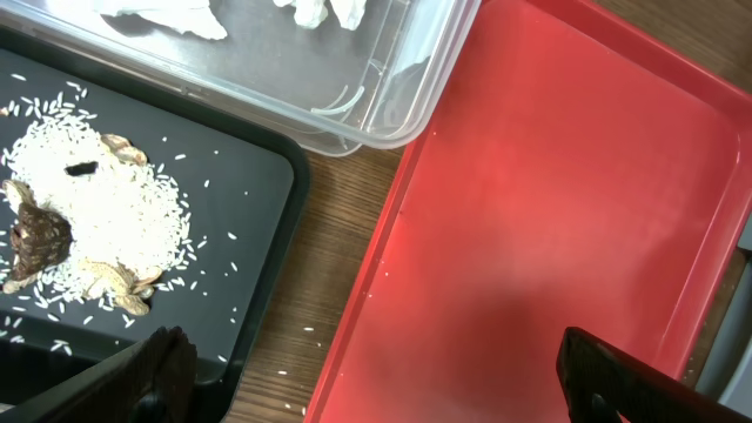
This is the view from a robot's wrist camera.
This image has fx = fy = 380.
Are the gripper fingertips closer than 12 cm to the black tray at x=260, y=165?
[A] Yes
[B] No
B

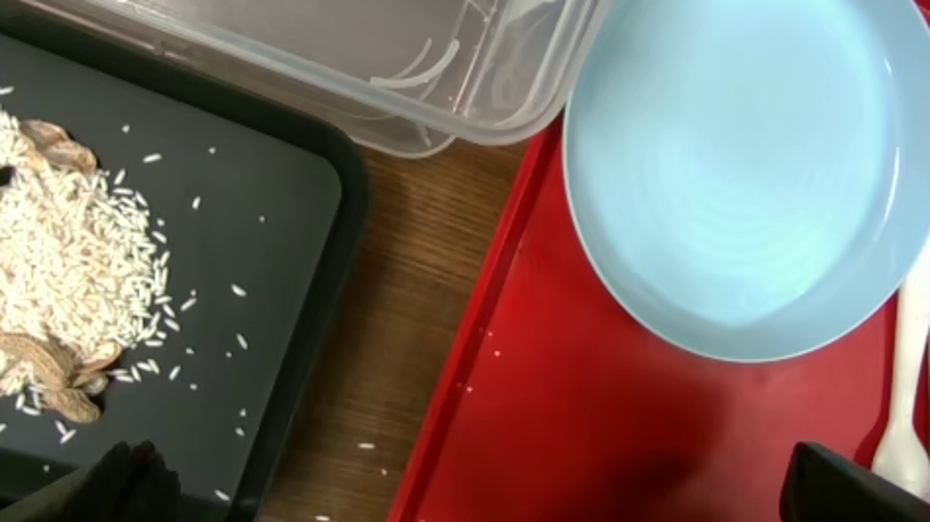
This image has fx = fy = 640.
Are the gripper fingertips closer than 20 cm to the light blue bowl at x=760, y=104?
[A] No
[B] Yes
A

